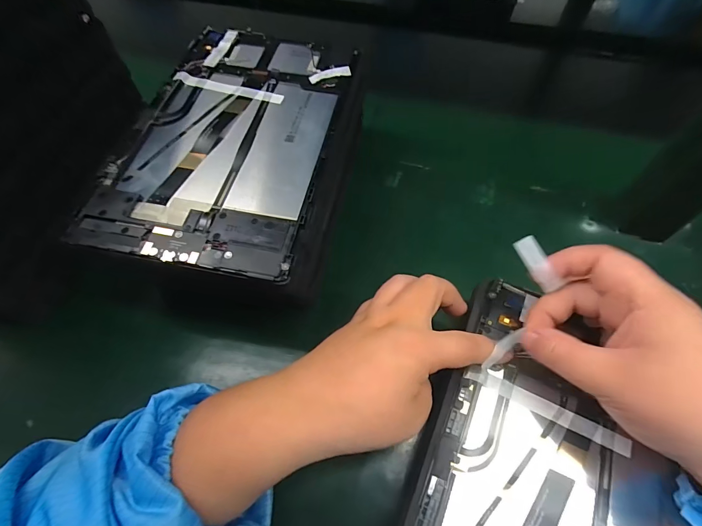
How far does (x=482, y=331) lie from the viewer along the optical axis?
0.784 ft

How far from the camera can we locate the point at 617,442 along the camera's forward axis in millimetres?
204

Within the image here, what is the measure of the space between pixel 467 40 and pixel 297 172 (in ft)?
1.706

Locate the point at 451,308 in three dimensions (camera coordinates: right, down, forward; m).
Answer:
(0.068, 0.031, 0.240)

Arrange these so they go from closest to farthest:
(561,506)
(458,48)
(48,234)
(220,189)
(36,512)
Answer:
(36,512)
(561,506)
(220,189)
(48,234)
(458,48)

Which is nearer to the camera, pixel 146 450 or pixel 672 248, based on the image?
pixel 146 450

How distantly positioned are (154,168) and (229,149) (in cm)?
5.3

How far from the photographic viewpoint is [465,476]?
0.646 ft

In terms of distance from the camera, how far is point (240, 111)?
281 mm

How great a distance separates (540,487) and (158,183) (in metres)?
0.300

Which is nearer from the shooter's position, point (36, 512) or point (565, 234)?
point (36, 512)

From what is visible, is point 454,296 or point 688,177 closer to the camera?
point 454,296

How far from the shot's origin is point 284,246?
0.219 m

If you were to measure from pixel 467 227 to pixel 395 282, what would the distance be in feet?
0.466

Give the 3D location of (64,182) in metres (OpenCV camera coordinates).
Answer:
(-0.256, -0.072, 0.318)

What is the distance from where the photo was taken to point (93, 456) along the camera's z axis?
0.175 metres

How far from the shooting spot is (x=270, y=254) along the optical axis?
0.712ft

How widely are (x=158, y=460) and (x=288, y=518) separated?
0.408 feet

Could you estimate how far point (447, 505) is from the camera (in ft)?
0.624

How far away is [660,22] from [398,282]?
1.406 m

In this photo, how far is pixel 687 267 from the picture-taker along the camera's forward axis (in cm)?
32.0

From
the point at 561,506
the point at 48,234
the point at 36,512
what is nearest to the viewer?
the point at 36,512

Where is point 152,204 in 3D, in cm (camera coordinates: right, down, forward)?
(-13.2, -3.9, 23.7)
